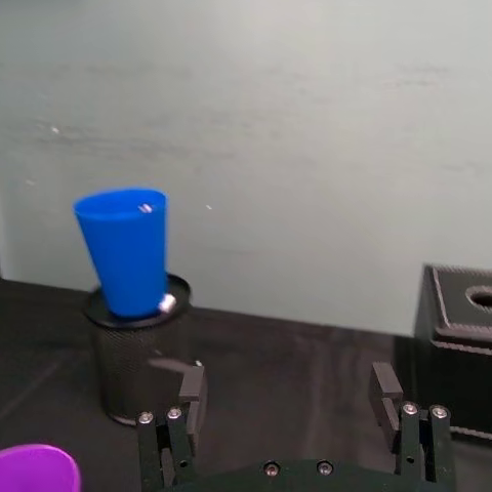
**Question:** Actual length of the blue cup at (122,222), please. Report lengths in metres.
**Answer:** close to 0.095 metres

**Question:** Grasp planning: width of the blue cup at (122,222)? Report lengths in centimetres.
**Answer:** Around 5.2 centimetres, I'd say.

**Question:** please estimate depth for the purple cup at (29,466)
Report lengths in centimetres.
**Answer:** It's roughly 21.2 centimetres from the lens.

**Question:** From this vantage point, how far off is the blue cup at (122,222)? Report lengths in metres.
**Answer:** It's 0.257 metres away.

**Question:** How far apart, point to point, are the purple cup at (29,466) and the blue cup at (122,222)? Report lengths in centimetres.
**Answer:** About 14.4 centimetres.

